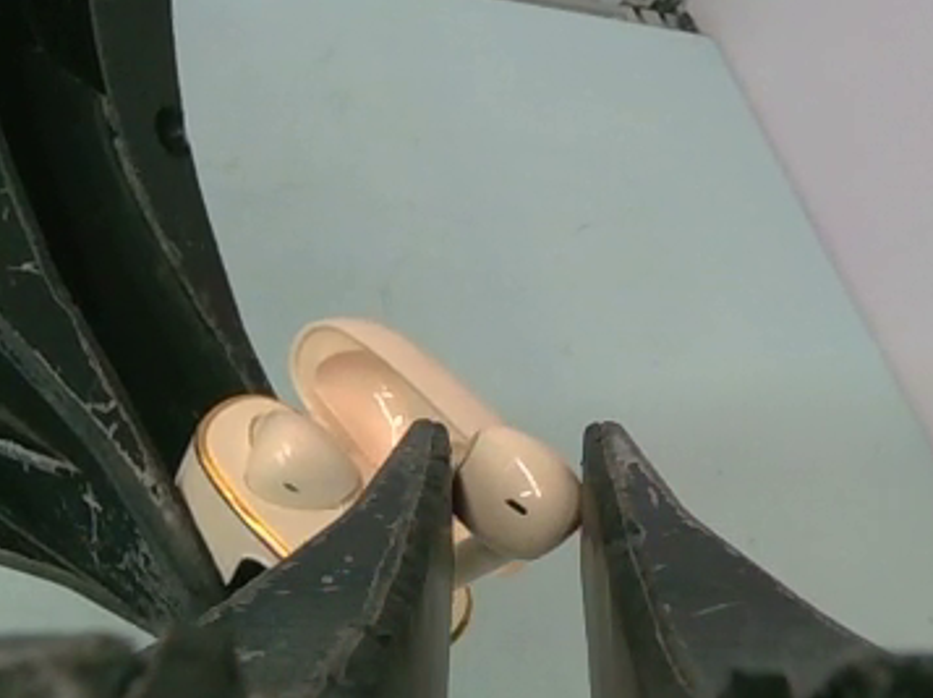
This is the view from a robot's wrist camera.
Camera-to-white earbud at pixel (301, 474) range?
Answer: ~173mm
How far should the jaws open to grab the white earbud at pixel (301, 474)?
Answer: ~17mm
